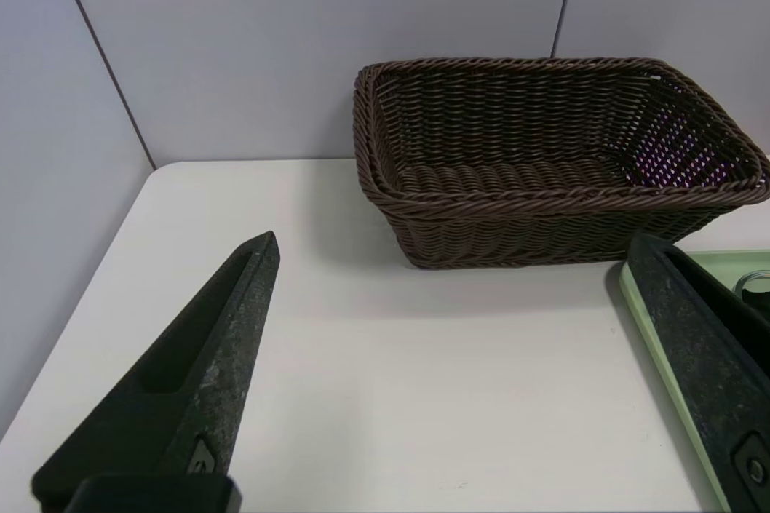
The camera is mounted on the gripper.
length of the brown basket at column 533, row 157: 30 centimetres
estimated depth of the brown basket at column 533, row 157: 48 centimetres
